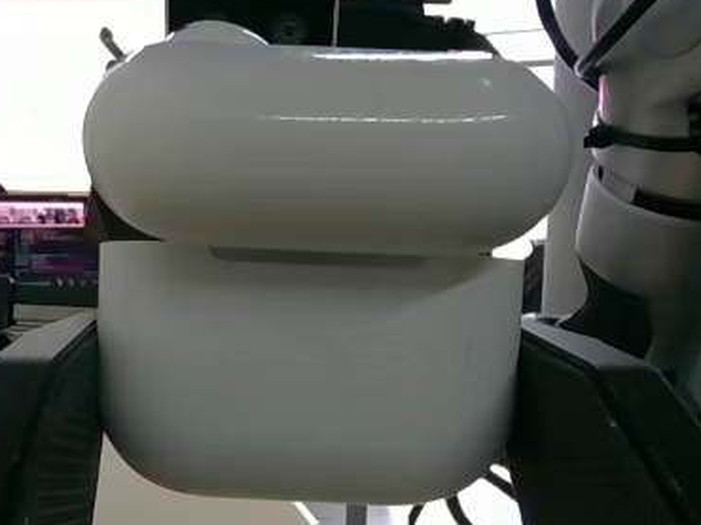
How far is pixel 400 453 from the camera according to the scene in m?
0.086

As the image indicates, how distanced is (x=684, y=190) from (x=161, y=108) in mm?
277

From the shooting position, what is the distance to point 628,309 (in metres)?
0.340

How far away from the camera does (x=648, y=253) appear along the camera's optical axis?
1.059 feet

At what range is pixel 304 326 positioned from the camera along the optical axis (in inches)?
3.37

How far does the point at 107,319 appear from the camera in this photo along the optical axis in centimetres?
8.6

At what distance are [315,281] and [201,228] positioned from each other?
1.5cm

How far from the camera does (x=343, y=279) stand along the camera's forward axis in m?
0.086

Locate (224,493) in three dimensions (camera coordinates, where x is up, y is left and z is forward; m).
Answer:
(-0.029, 0.015, 0.090)

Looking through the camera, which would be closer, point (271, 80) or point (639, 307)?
point (271, 80)

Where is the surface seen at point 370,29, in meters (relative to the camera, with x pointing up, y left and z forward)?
(0.062, -0.005, 0.202)

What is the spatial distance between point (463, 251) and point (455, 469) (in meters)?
0.026

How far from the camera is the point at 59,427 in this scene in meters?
0.071

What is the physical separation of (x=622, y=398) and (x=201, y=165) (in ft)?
0.153

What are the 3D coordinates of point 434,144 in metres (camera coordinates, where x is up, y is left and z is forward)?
(0.011, -0.008, 0.075)

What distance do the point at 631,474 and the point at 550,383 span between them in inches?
0.76

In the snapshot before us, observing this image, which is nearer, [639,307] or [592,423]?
[592,423]

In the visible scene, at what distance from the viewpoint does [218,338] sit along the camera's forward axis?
0.085 m

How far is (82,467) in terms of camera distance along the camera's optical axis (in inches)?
3.13

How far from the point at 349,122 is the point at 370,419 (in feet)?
0.111
